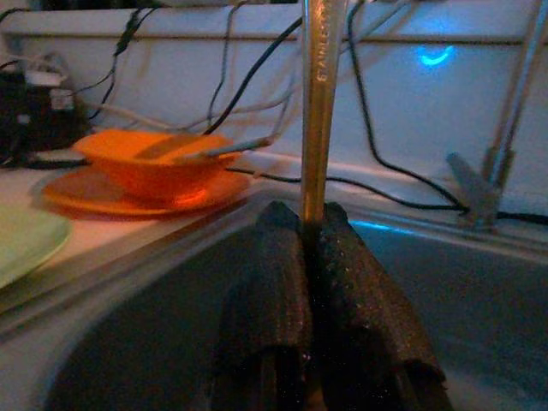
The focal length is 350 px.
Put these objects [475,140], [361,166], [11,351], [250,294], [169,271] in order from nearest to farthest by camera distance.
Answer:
[250,294] → [11,351] → [169,271] → [475,140] → [361,166]

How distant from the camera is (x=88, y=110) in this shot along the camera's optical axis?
652mm

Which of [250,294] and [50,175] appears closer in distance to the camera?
[250,294]

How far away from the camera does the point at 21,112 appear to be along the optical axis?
22.48 inches

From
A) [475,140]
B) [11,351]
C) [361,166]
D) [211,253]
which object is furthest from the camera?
[361,166]

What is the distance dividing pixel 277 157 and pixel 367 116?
16.8 centimetres

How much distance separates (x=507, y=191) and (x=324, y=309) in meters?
0.429

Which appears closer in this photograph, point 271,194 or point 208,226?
point 208,226

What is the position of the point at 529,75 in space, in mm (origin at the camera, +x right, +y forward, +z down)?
(246, 328, -120)

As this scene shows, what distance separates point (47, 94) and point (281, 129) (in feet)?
1.382

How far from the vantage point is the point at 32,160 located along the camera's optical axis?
49.6 cm

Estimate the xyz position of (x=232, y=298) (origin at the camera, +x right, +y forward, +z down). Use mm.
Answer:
(-8, 64, 18)

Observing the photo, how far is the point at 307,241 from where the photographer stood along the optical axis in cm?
8.4

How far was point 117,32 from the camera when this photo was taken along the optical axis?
21.99 inches

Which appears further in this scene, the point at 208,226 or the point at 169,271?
the point at 208,226

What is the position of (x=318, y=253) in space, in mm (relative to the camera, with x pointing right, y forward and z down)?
(10, 77, 12)

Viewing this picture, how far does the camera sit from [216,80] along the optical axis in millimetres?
513

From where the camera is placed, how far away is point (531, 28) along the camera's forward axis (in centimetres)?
31.7

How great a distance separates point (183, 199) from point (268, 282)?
331 mm

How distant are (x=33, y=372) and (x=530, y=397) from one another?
0.439 m

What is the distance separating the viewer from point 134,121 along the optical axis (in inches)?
24.01

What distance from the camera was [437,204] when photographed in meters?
0.422

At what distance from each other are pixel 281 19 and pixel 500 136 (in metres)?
0.294
